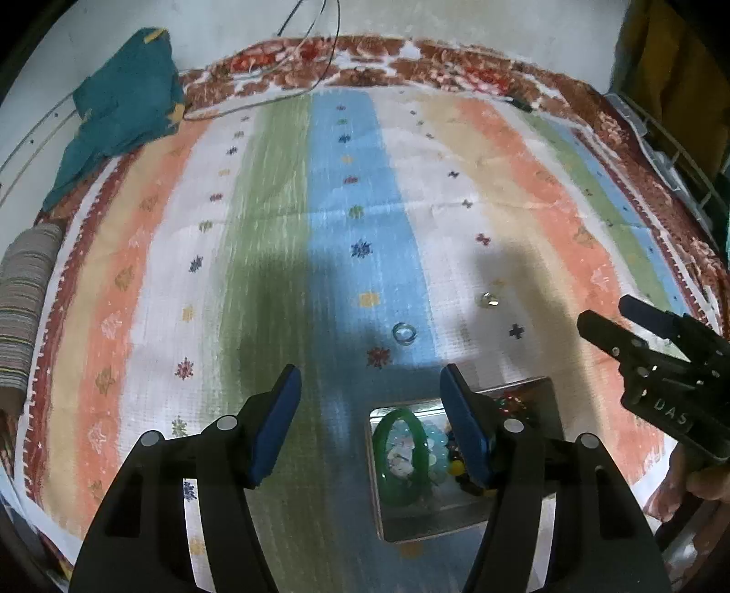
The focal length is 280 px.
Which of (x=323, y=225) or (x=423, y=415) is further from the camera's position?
(x=323, y=225)

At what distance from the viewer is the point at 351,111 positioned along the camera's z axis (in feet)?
1.455

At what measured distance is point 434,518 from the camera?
0.163m

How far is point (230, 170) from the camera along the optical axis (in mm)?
353

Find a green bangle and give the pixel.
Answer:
(400,456)

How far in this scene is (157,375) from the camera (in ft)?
0.694

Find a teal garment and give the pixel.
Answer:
[123,110]

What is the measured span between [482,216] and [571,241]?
15.2 cm

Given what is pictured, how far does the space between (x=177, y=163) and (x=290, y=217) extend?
0.964ft

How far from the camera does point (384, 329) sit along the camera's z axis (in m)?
0.257

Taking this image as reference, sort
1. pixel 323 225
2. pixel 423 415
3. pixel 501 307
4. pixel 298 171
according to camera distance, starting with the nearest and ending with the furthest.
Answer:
pixel 423 415 → pixel 501 307 → pixel 323 225 → pixel 298 171

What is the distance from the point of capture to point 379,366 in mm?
241

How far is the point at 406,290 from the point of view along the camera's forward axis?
276 mm

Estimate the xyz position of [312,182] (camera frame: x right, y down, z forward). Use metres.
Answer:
(-0.076, -0.157, 0.344)

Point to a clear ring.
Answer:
[404,332]

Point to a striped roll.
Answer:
(23, 301)

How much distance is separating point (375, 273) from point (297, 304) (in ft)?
0.277

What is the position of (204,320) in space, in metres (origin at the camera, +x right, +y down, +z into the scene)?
(-0.163, 0.019, 0.243)

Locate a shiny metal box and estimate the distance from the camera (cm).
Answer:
(456, 520), 14.2 cm

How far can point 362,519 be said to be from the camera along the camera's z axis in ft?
0.557

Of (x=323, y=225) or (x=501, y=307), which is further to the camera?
(x=323, y=225)

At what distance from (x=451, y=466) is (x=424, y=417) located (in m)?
0.051

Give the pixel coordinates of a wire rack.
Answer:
(675, 155)
